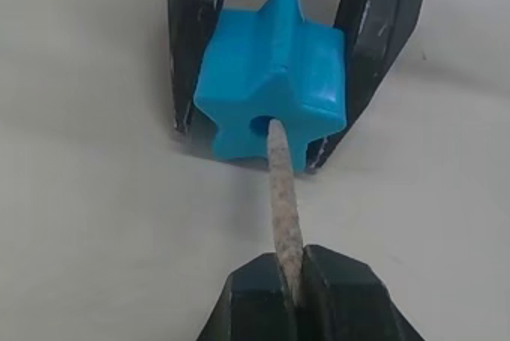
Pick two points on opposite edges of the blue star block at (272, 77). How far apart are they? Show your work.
Real span ≈ 3.3 cm
Endpoints: (198, 77), (345, 77)
Apparent span = 345 - 198 = 147 px
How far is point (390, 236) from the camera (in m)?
0.145
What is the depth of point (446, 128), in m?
0.173
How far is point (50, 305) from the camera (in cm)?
11.9
